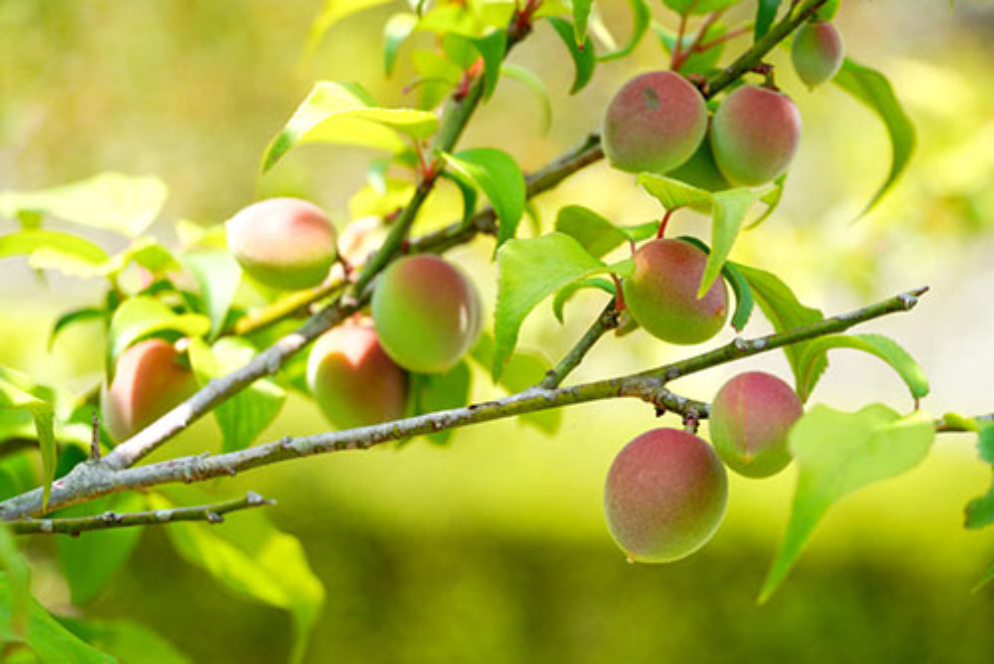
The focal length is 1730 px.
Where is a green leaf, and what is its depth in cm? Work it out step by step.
Position in the image: (843, 466)
Endpoints: (760, 601), (895, 412)
Size in the image = √((895 − 760)² + (601 − 412)²) = 232 px
Actual size ≈ 4.8 cm
Depth = focal length × actual size / size in the image = 1730 × 4.8 / 232 = 35.8 cm
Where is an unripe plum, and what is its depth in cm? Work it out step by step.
Position in the image: (664, 496)
Endpoints: (639, 561), (690, 434)
Size in the image = √((690 − 639)² + (561 − 434)²) = 137 px
Actual size ≈ 3.4 cm
Depth = focal length × actual size / size in the image = 1730 × 3.4 / 137 = 42.9 cm
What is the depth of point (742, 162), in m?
0.50
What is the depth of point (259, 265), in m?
0.53
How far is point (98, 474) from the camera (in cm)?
45.4
